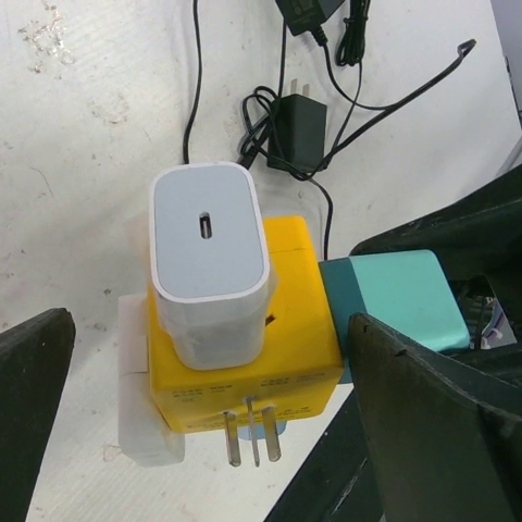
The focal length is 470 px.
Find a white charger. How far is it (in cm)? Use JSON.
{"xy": [212, 277], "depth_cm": 10.6}
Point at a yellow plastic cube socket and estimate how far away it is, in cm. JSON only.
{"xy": [289, 380], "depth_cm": 14.3}
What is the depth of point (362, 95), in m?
0.406
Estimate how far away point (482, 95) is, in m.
0.549
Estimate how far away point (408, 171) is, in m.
0.459
